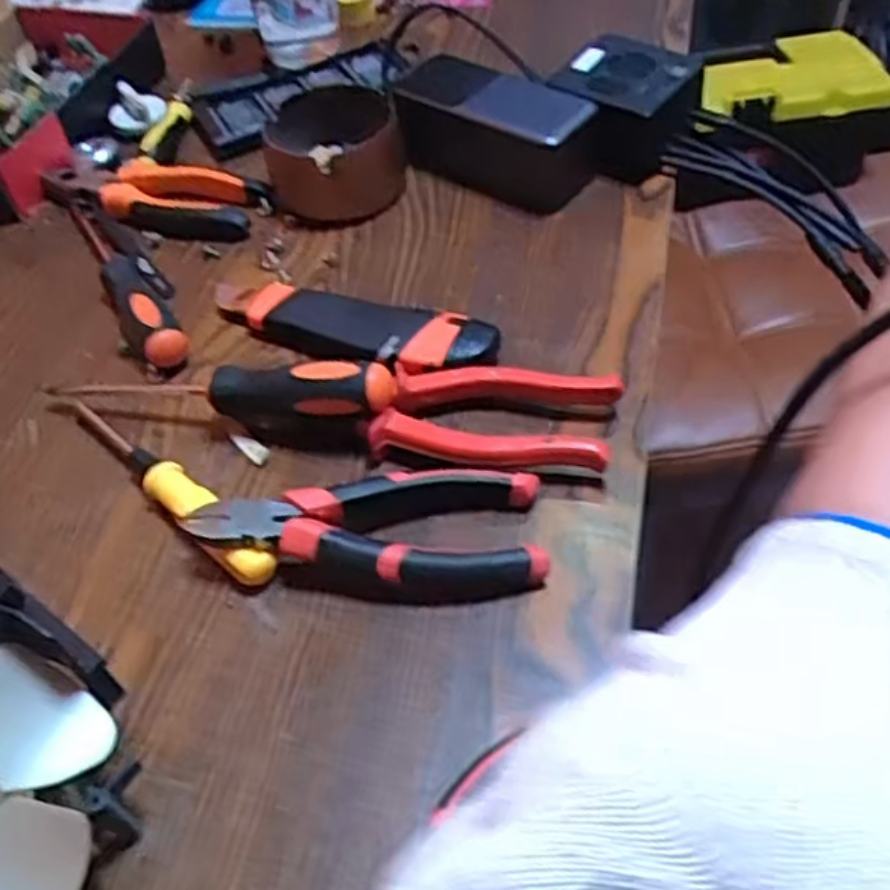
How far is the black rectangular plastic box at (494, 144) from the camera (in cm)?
60.4
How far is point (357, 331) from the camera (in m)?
0.50
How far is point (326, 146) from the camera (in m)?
0.57
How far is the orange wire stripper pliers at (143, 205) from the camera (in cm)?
61.3
